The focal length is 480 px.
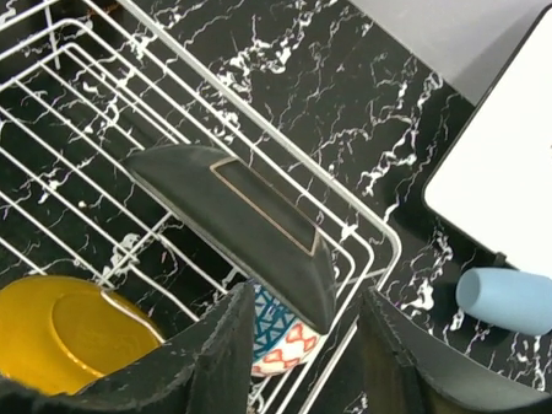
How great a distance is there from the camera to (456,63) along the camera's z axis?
2.386ft

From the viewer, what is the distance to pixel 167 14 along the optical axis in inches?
23.67

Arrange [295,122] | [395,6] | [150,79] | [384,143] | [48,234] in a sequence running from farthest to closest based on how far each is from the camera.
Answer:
[395,6] → [384,143] → [295,122] → [150,79] → [48,234]

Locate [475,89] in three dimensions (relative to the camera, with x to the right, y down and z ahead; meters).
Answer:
(0.312, -0.184, 0.741)

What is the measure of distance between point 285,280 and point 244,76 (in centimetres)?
35.1

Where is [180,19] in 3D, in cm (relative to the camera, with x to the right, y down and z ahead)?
(-11.5, -22.8, 60.7)

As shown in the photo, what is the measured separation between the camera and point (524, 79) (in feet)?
1.894

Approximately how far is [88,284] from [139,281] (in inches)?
3.36

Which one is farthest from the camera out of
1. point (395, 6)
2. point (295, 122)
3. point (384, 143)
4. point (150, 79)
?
point (395, 6)

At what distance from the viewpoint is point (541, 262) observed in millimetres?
607

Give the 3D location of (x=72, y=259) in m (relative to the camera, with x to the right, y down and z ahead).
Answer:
(-0.184, 0.048, 0.446)

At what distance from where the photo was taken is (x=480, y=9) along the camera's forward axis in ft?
2.142

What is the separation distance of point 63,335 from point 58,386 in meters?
0.034

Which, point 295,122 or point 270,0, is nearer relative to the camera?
point 295,122

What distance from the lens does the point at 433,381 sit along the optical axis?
7.4cm

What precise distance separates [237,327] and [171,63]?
51.0 cm

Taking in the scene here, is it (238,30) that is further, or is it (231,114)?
(238,30)

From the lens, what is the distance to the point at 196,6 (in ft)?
2.046

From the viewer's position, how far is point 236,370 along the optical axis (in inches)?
4.48

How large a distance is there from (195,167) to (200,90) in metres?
0.248

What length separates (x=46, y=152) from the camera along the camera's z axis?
0.478m

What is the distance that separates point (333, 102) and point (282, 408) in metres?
0.390

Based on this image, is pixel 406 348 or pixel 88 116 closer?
pixel 406 348
